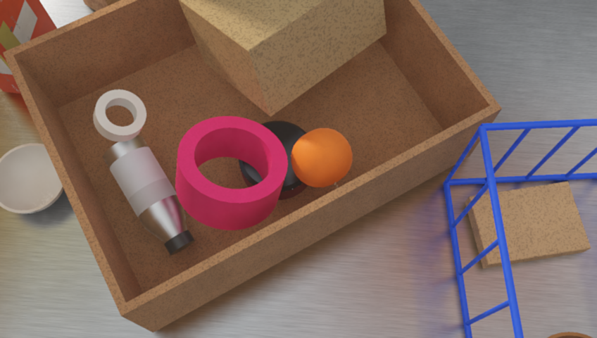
the box at 530,224 distance from viewpoint (mm):
642
the bowl at 28,179 camera distance (mm):
679
closer to viewer the spot at 499,148 vs the spot at 203,139:
spot at 203,139
the spot at 398,159/the spot at 65,213 closer to camera:
spot at 398,159
the spot at 111,313–the bowl at 28,179 distance (mm):
184
distance between the bottle at 149,192 and the box at 530,224 (mm):
404
